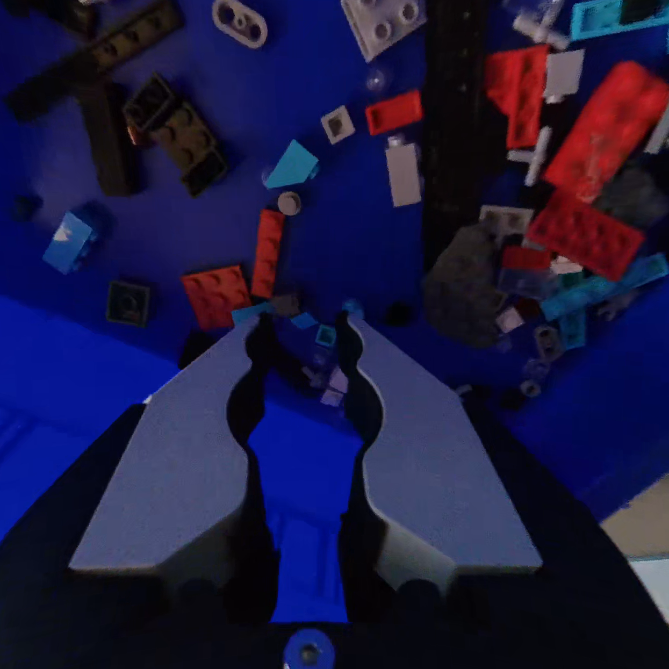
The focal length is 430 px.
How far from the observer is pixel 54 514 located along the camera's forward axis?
66mm

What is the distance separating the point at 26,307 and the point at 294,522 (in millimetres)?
141

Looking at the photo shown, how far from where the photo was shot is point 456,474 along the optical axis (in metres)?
0.078

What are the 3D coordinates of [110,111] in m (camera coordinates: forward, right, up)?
(0.134, -0.069, 0.068)

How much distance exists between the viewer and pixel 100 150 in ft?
0.458

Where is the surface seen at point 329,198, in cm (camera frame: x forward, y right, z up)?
(15.1, -0.3, 4.5)

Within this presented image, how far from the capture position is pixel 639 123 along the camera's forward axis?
127mm

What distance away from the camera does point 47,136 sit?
0.477 ft

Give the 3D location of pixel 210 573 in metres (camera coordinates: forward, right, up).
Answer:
(0.065, -0.020, -0.038)

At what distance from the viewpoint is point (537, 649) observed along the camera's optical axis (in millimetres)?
53

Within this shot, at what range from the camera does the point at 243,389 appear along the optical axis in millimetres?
99

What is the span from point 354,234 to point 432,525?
11.0 centimetres

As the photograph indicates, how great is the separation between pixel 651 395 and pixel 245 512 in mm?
134

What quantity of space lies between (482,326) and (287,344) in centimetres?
7.5

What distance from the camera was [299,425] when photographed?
0.626 ft

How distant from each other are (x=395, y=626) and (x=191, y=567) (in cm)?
3.1

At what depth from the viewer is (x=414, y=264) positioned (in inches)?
6.31
